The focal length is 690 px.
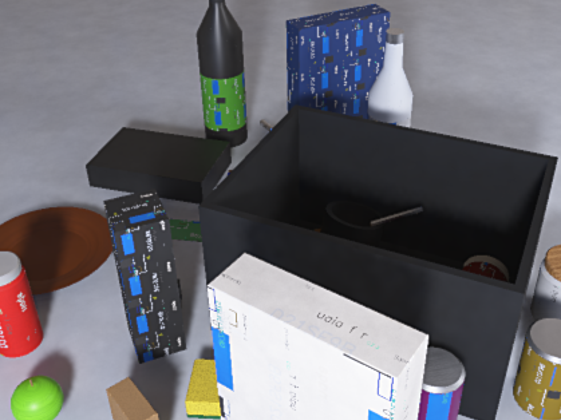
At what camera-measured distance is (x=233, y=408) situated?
2.395 ft

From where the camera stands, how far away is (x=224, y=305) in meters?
0.645

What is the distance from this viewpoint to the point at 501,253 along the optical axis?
3.517ft

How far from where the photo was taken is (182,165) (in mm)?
1278

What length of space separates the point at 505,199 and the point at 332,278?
33.1cm

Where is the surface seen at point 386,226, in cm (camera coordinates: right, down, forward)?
(17.4, 2.7, 114.0)

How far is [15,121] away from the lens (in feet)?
5.023

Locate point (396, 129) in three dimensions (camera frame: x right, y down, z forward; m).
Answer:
(0.174, -0.121, 1.029)

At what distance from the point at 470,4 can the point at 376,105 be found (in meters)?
1.083

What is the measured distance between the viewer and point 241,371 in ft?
2.244

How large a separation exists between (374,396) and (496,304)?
0.246 metres

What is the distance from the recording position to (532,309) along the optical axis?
3.315 ft

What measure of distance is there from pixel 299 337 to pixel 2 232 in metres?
0.761

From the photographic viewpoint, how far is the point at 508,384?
0.920 m

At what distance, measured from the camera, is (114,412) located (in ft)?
2.732

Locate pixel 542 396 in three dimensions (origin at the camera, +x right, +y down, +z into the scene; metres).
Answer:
(0.317, 0.225, 0.847)

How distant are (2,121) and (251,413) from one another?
3.552 ft
